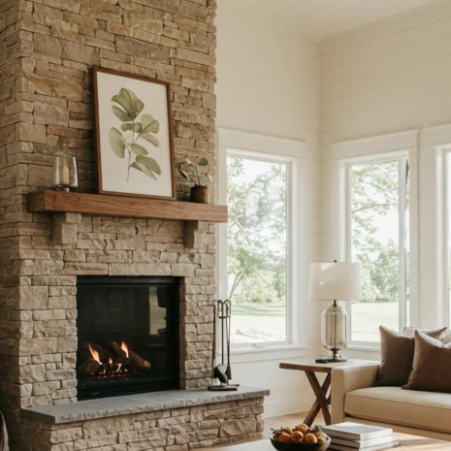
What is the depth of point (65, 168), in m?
4.871
